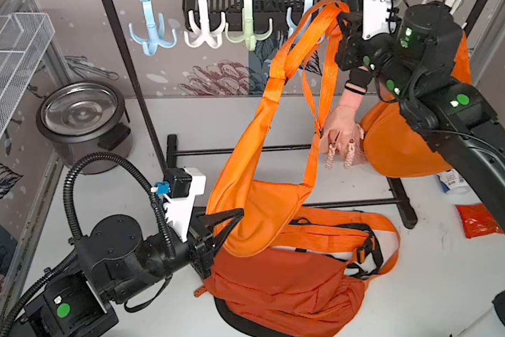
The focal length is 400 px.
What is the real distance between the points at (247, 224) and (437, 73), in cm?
36.8
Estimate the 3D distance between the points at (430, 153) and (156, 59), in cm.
86.5
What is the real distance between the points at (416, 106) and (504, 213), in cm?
15.6
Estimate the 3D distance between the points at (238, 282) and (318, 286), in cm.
15.9
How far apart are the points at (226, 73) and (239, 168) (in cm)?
70.3
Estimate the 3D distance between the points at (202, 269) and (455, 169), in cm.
34.4
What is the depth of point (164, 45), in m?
0.685
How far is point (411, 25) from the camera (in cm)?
48.1
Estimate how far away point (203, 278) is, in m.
0.534
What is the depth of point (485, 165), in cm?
46.6
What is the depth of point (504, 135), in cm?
48.5
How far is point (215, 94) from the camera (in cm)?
127.7
